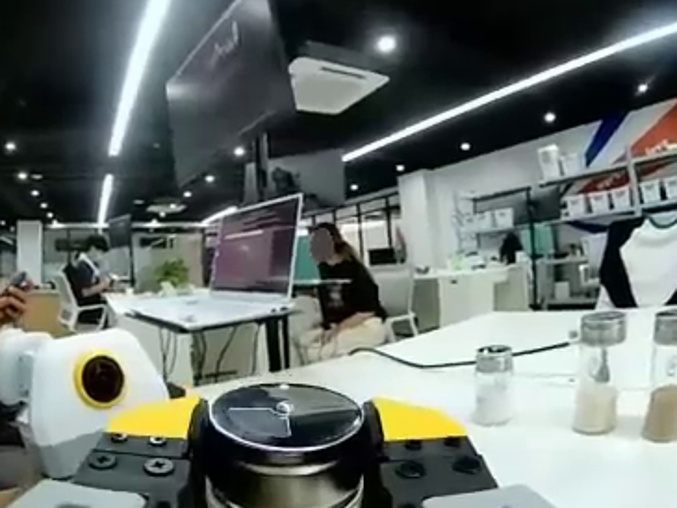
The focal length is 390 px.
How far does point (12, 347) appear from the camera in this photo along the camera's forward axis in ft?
0.438

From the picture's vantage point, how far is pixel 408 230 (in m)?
5.696

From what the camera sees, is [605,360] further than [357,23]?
No

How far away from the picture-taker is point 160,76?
3132 millimetres

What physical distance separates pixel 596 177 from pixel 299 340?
4.558 metres

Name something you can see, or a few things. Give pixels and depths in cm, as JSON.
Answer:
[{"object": "dark round lid", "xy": [284, 445], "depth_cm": 8.5}, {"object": "laptop", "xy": [251, 249], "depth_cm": 95.4}]

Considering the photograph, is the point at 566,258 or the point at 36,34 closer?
the point at 36,34

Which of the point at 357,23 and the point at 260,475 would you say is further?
the point at 357,23

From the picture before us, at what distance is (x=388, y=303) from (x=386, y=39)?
2.183 meters

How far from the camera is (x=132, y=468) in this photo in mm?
63

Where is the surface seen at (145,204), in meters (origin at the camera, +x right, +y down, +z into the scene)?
(-2.773, -0.691, 5.123)

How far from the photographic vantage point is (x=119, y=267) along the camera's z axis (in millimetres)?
4026

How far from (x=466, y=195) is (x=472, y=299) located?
2.532m

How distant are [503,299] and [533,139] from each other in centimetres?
290.8

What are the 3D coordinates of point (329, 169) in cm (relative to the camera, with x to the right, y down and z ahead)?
(-4.9, -48.1, 219.5)

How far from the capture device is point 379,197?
5892 mm

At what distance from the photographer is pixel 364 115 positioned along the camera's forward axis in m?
4.746

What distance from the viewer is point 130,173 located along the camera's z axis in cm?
498.3
